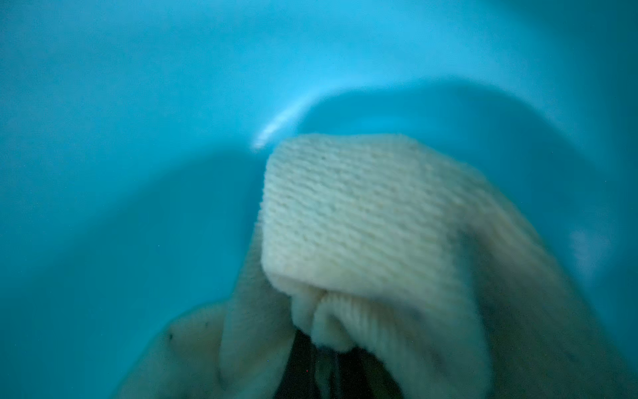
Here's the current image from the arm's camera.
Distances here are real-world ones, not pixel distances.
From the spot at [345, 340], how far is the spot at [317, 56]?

Approximately 8cm.

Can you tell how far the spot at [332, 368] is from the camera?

It's 7cm away.

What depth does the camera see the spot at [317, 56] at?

Looks like 7cm.

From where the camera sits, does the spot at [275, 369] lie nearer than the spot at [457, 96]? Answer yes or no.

No.

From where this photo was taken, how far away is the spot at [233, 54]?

Approximately 7cm.

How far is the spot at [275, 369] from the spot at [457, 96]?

Close to 11cm.

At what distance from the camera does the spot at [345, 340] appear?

Somewhere near 7cm.

